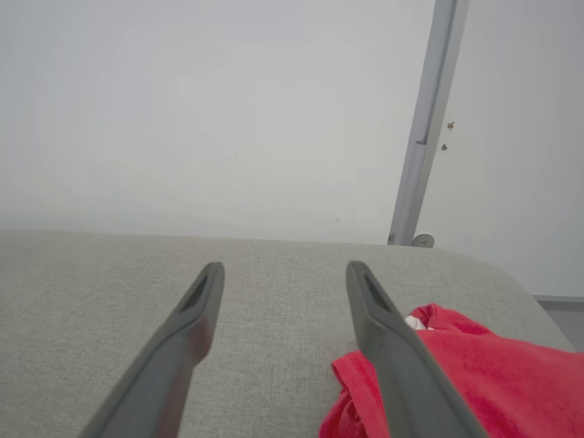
### Is the spot at pixel (289, 274) more than 0.8 meters from where the picture was taken?
No.

### Tell me how far into the scene the spot at pixel (547, 334) sits, measured from the camera. (in m) Use a full sentence.
The spot at pixel (547, 334) appears at a camera distance of 0.301 meters.

### What is the distance between the camera and the spot at pixel (159, 152) in m? Use a full sentence.
In camera coordinates, the spot at pixel (159, 152) has a depth of 0.519 meters.

